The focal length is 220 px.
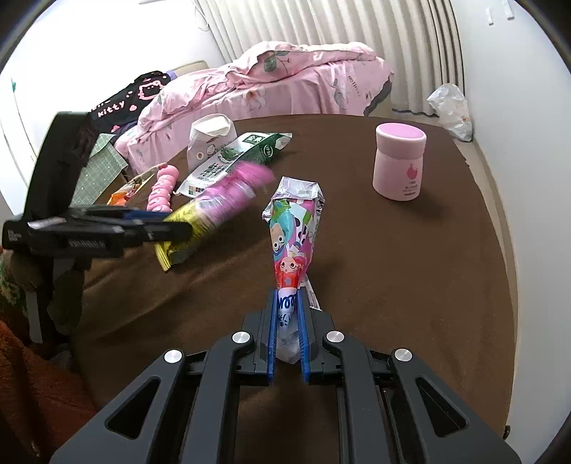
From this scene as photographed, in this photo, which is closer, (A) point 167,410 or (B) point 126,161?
(A) point 167,410

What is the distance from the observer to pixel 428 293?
0.419 feet

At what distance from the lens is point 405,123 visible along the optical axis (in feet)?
1.12

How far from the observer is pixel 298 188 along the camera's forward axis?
143mm

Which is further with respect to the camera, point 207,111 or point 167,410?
point 207,111

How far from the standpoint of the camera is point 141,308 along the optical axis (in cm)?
16.2

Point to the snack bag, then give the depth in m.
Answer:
(218, 207), 0.182 m

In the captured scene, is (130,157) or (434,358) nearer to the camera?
(434,358)

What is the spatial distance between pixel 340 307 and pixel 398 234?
0.269ft

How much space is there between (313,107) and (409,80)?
1819mm

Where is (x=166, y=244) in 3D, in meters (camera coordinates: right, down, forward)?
(-0.107, 0.004, 0.177)

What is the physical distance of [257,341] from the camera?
7.6cm

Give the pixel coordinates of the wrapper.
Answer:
(294, 228)

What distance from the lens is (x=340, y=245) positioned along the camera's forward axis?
17.3 cm

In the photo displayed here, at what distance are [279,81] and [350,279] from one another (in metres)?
0.57

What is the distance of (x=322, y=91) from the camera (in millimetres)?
501

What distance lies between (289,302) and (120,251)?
0.11 meters

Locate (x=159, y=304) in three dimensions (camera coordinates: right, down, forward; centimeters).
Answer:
(-10.8, 5.5, 16.2)

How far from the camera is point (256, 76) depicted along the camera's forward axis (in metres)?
0.50
